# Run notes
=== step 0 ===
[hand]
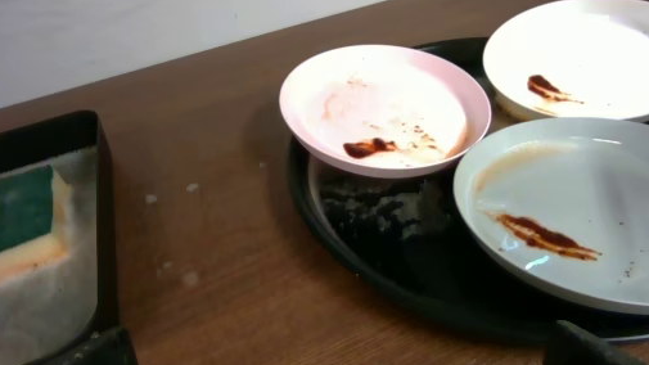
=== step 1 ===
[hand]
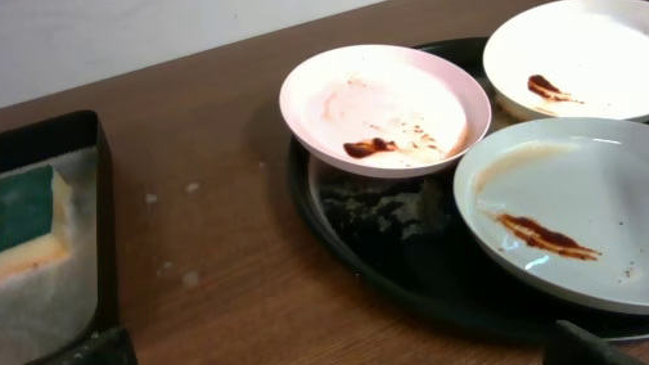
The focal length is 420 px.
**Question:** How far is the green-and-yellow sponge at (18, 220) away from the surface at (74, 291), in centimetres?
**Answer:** 7.5 centimetres

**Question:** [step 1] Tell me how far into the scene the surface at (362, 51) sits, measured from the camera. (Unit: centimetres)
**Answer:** 42.2 centimetres

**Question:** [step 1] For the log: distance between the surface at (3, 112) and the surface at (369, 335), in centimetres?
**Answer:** 53.1 centimetres

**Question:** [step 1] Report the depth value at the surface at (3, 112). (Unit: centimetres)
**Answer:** 52.2 centimetres

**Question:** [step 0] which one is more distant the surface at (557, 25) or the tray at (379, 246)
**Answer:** The surface at (557, 25)

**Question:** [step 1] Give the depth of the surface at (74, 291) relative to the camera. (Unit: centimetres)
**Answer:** 28.9 centimetres

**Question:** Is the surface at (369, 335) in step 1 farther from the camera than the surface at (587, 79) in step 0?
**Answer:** No

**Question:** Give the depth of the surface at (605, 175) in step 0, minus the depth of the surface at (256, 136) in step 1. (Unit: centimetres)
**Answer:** -11.6 centimetres

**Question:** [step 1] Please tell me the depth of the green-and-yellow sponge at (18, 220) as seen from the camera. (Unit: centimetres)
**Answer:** 31.4 centimetres

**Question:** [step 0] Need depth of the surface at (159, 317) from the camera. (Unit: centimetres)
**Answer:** 27.1 centimetres

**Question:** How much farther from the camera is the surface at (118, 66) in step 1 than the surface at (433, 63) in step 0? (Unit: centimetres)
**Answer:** 15.2 centimetres

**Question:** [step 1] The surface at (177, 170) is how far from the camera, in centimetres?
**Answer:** 38.9 centimetres

